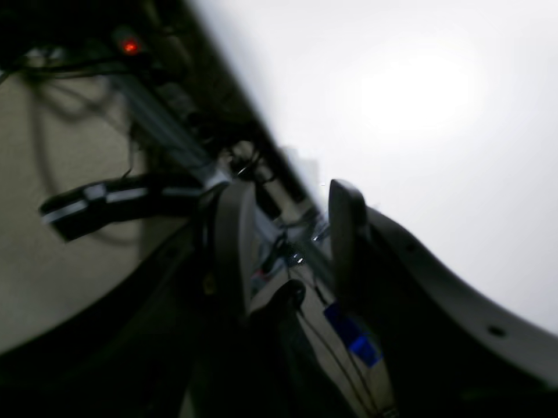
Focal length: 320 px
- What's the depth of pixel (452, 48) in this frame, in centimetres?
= 17.1
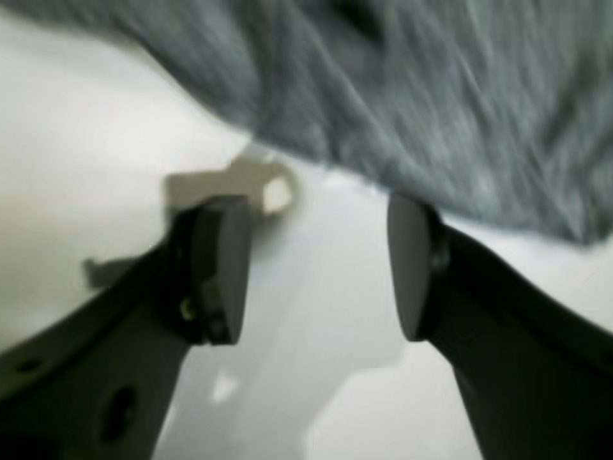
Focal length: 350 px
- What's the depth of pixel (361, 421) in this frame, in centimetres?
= 20.1
